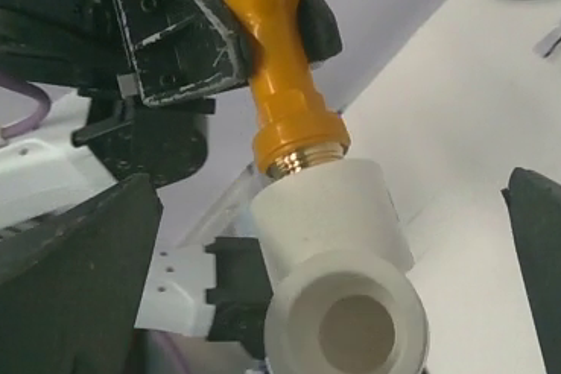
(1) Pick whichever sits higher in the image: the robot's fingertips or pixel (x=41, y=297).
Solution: The robot's fingertips
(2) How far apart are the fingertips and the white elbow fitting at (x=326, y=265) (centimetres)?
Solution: Roughly 2.3 cm
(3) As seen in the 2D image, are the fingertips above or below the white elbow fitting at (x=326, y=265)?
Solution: Above
